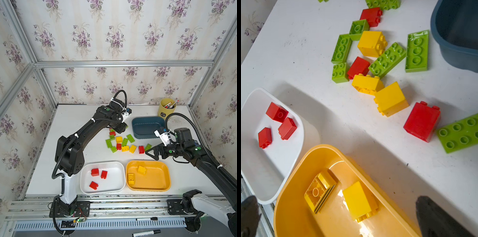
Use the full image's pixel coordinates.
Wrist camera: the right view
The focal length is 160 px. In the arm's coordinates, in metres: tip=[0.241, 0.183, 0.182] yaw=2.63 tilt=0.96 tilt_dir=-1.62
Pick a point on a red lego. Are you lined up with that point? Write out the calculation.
Red lego: at (422, 121)
Where the gripper would land if lowered straight down: (400, 186)
Gap right in the image ≈ 0.046 m
Gap up in the image ≈ 0.076 m
Image right, in the arm's axes = (cos(yaw), sin(yaw)) = (cos(2.63), sin(2.63)) = (-0.872, 0.490)
Image up, in the arm's axes = (-sin(yaw), cos(yaw)) = (-0.490, -0.872)
Move = gap right · image right + gap up · image up = 0.046 · (-0.872, 0.490) + 0.076 · (-0.490, -0.872) = (-0.077, -0.044) m
Goal = tip + move = (0.241, 0.183) + (-0.077, -0.044) = (0.164, 0.139) m
Distance to move = √((-0.077)² + (-0.044)²) = 0.089 m
Lined up (within 0.02 m)? 0.089 ≥ 0.02, so no
